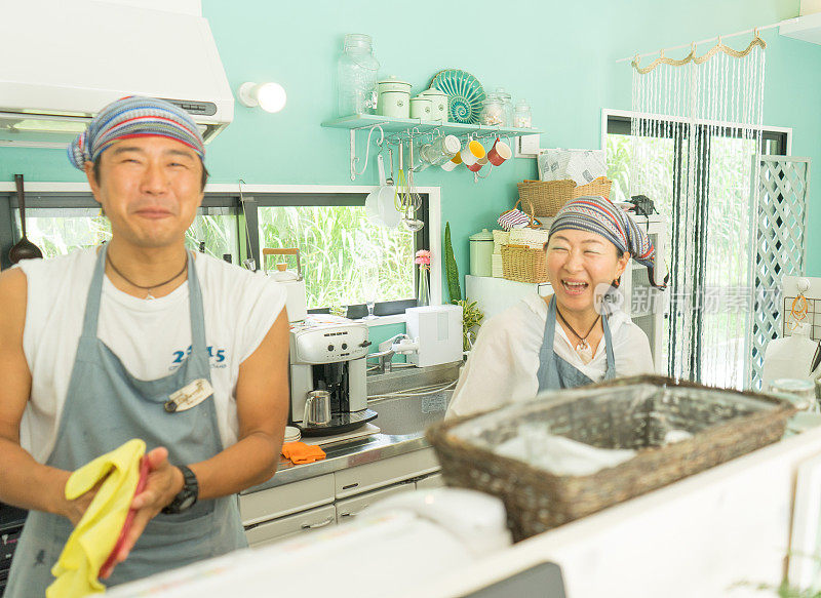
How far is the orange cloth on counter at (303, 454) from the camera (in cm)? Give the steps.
Edges: (281, 454), (324, 452)
True span ≈ 14.9 cm
Span in pixels = √((324 - 281)² + (454 - 452)²) = 43 px
Focal length ≈ 660 px
Distance from the camera = focal length × true span / span in pixels = 660 × 14.9 / 43 = 228.7 cm
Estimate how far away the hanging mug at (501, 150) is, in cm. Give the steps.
Edges: (506, 143), (492, 165)
True span ≈ 13.0 cm
Span in pixels = √((506 - 492)² + (165 - 143)²) = 26 px
Distance from the camera = focal length × true span / span in pixels = 660 × 13.0 / 26 = 330.0 cm
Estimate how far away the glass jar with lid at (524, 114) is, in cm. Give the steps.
Edges: (523, 99), (523, 128)
True span ≈ 14.3 cm
Span in pixels = 128 - 99 = 29 px
Distance from the camera = focal length × true span / span in pixels = 660 × 14.3 / 29 = 325.4 cm
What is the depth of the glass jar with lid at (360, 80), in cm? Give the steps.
Edges: (360, 33), (355, 115)
True span ≈ 35.9 cm
Span in pixels = √((360 - 355)² + (115 - 33)²) = 82 px
Distance from the camera = focal length × true span / span in pixels = 660 × 35.9 / 82 = 289.0 cm
